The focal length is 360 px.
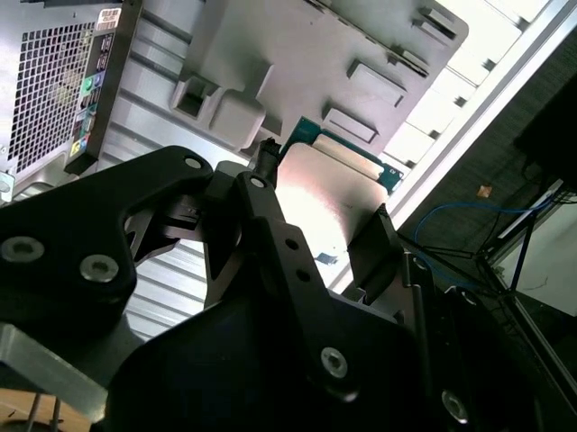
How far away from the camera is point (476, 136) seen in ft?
1.22

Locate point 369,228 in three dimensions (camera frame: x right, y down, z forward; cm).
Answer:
(3.7, 0.7, 15.9)

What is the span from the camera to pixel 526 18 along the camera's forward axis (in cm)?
31.6

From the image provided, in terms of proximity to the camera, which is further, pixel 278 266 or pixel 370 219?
pixel 370 219

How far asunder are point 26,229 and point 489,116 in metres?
0.40

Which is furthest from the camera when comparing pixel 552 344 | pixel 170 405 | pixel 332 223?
pixel 552 344

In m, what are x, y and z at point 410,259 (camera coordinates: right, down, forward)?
(0.043, 0.016, 0.124)

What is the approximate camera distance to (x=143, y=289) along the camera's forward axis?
52.5 cm

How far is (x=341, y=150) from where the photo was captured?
16.7 cm

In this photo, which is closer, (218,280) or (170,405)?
(170,405)

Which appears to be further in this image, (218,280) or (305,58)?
(305,58)

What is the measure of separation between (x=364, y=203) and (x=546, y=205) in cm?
137.0

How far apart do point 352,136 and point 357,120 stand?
0.055ft

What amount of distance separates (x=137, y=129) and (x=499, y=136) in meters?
1.23

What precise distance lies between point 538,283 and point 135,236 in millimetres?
1702

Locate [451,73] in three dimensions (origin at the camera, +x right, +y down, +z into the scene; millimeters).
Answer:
(160, -136, 344)

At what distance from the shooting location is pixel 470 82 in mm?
349

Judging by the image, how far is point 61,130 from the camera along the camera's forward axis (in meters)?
0.30

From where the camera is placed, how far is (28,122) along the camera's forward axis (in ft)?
0.81

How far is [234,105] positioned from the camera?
0.22 metres

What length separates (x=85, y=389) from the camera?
0.06m

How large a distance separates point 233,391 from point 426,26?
1.107ft

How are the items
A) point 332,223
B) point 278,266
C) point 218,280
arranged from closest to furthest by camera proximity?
point 278,266 < point 218,280 < point 332,223
